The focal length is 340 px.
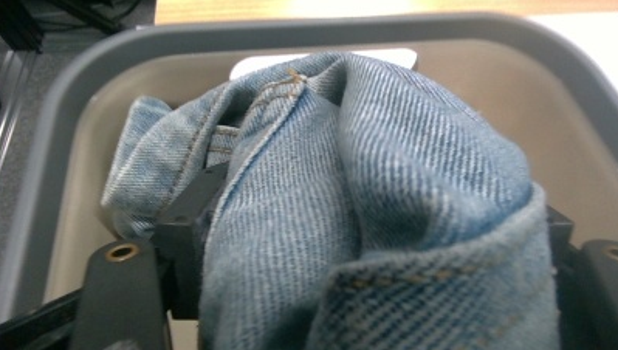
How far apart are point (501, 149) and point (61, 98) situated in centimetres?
12.6

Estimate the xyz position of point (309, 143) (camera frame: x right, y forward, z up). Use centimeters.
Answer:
(0.0, 8.1, 0.8)

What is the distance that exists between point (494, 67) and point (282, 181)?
0.128 m

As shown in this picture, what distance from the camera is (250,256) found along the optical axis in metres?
0.066

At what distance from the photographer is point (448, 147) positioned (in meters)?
0.067

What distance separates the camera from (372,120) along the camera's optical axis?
0.071 meters

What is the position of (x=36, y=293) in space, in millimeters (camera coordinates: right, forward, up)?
(-70, 86, -31)

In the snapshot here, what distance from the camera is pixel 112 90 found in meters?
0.122

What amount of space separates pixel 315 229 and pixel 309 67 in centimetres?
5.2

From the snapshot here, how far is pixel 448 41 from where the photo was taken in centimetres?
14.5

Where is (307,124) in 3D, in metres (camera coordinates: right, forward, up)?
(0.000, 0.084, 0.012)

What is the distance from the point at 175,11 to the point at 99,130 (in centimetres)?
21.2

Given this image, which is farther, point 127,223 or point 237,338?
point 127,223

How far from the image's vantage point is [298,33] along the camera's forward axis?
0.435 ft

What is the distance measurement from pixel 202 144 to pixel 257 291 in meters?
0.058

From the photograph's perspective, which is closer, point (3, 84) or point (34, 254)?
point (34, 254)

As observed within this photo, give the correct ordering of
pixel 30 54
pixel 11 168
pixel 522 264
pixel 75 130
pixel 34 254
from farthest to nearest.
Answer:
pixel 30 54
pixel 11 168
pixel 75 130
pixel 34 254
pixel 522 264

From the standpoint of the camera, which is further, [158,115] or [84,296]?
[158,115]

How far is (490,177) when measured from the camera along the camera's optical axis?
0.213 feet

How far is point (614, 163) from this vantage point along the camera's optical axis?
120 millimetres

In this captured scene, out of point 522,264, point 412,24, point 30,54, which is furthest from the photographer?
point 30,54

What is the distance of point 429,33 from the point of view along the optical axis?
0.141 m

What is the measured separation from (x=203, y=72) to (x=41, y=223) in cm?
7.8
